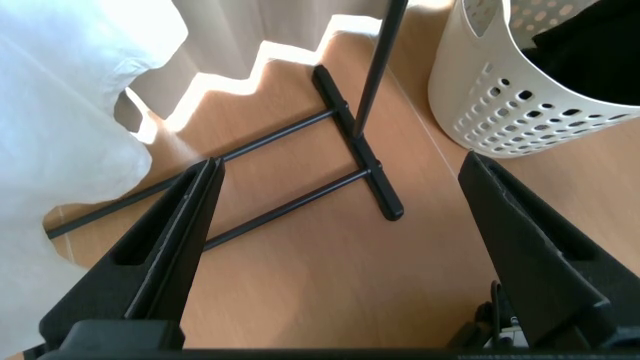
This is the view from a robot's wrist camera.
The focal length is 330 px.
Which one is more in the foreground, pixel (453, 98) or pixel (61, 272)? Pixel (61, 272)
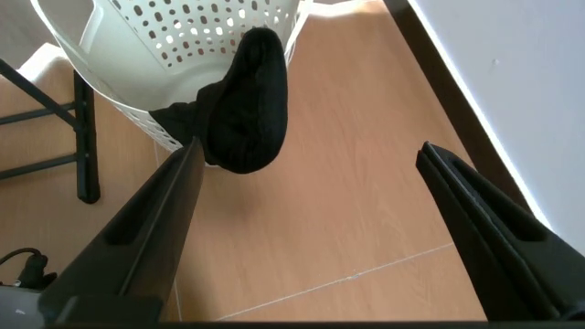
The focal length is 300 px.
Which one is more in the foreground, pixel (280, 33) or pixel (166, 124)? Pixel (166, 124)
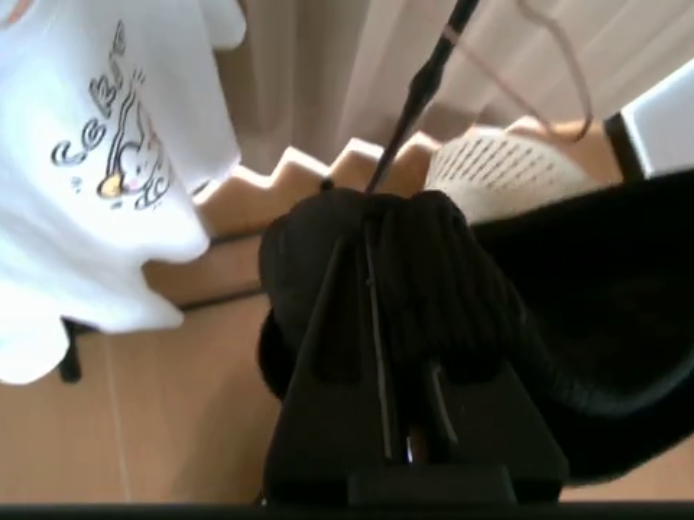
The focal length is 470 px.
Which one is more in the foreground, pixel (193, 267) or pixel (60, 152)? Pixel (60, 152)
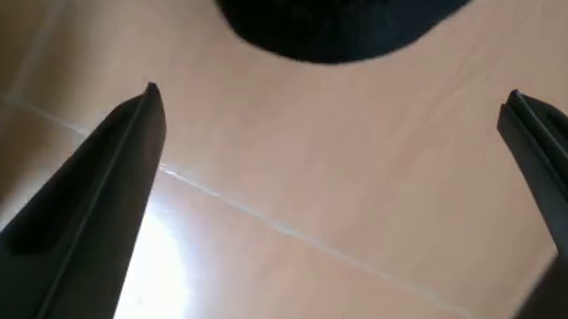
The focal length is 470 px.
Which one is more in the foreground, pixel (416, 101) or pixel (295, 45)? Pixel (295, 45)
